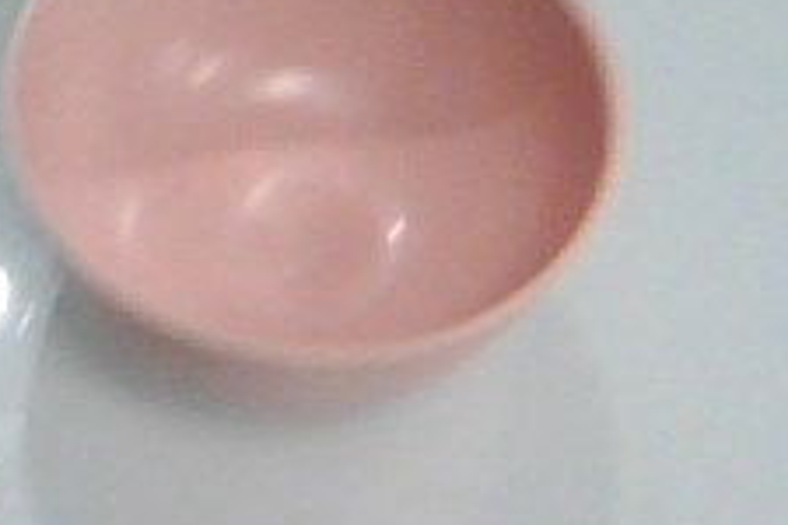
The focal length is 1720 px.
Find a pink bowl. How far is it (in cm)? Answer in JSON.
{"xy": [309, 113], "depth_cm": 42.4}
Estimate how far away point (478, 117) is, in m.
0.420
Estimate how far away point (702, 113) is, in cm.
45.6
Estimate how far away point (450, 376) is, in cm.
40.8
